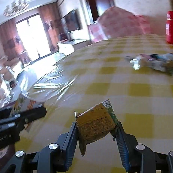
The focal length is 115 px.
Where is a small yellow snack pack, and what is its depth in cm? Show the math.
Location: (96, 124)
Edge pixels: (78, 134), (117, 118)
Apparent span = sqrt((117 - 78)^2 + (134 - 118)^2) = 42 px
True span: about 4.1 cm
Depth = focal length * true span / apparent span = 115 * 4.1 / 42 = 11.2 cm
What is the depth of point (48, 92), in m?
0.362
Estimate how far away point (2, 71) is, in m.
2.472
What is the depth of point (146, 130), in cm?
18.2
